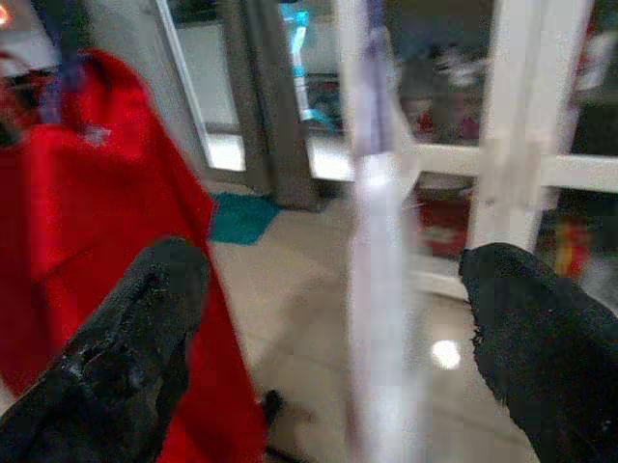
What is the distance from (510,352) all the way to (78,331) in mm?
80

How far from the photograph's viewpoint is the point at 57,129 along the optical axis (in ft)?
0.80

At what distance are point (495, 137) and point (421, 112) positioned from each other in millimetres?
252

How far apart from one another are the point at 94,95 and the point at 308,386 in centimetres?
84.1

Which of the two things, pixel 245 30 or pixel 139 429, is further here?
pixel 245 30

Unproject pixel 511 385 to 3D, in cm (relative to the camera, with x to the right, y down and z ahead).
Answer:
(4.1, 3.2, 7.8)

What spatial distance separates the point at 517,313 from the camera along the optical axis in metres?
0.08

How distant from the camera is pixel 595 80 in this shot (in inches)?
27.50

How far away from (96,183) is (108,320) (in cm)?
24.6

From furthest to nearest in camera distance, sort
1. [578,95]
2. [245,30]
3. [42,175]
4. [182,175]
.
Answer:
[245,30]
[578,95]
[182,175]
[42,175]

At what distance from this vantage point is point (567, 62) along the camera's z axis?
2.134 feet

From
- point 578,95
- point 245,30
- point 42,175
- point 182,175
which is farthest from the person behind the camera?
point 245,30

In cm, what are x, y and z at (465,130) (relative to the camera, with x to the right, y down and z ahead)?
(38.4, -23.5, 95.7)

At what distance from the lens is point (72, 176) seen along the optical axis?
0.26m

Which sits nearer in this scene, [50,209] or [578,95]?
[50,209]

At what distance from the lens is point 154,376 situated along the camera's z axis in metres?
0.07

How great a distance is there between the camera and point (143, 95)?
0.35m

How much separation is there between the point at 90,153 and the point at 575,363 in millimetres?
288

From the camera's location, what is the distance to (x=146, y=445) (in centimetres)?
6.5

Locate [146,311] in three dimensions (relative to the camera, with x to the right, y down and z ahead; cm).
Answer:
(-2.9, 1.5, 7.0)

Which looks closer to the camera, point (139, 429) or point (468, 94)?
point (139, 429)

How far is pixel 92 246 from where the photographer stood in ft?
0.89

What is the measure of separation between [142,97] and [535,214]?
790 millimetres
